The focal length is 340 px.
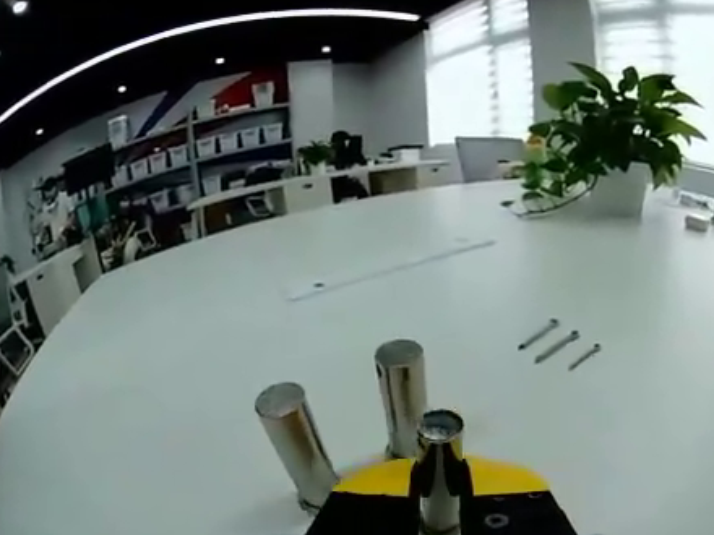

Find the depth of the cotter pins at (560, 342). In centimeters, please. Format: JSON {"estimate_cm": 21.3}
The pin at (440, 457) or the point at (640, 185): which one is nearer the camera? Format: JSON {"estimate": "pin at (440, 457)"}
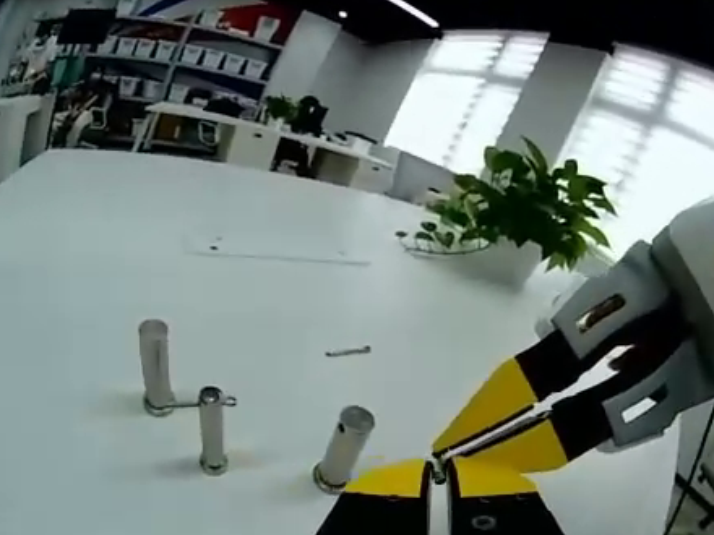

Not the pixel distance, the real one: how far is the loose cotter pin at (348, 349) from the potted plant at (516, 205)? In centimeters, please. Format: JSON {"estimate_cm": 56.5}
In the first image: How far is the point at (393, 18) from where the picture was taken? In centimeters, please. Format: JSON {"estimate_cm": 391.7}
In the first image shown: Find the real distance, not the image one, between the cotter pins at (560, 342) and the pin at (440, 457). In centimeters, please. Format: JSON {"estimate_cm": 17.6}
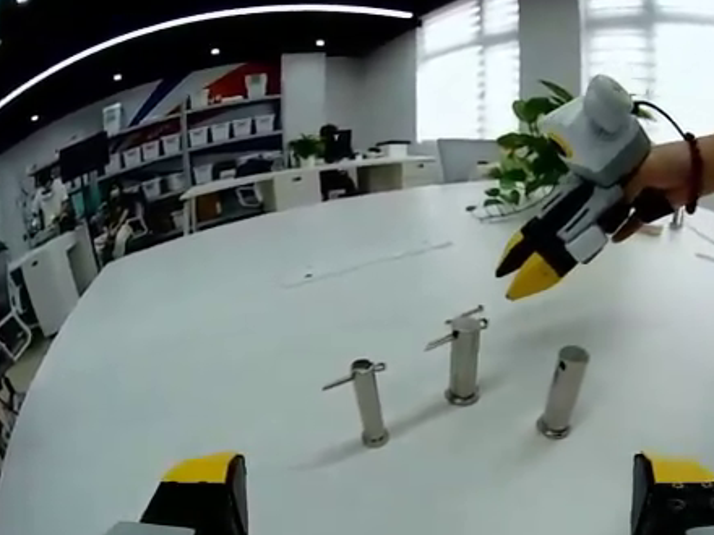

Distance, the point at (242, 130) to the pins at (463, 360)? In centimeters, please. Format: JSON {"estimate_cm": 528.1}
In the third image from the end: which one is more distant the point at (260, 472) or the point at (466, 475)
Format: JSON {"estimate": "point at (260, 472)"}
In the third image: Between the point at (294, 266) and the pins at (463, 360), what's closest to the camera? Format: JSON {"estimate": "pins at (463, 360)"}
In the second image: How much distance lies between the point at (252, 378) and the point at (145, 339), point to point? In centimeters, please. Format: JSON {"estimate_cm": 10.7}
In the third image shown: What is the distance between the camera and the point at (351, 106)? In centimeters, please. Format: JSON {"estimate_cm": 542.6}
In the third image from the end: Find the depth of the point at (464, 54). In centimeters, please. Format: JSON {"estimate_cm": 336.0}
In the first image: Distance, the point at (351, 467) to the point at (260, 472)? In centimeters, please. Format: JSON {"estimate_cm": 5.0}
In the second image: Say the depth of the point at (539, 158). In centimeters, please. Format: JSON {"estimate_cm": 72.0}
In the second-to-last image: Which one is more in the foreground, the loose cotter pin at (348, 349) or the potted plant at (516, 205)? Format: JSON {"estimate": "loose cotter pin"}
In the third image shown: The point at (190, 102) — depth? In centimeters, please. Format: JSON {"estimate_cm": 430.7}
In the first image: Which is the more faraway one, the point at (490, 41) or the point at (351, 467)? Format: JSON {"estimate": "point at (490, 41)"}
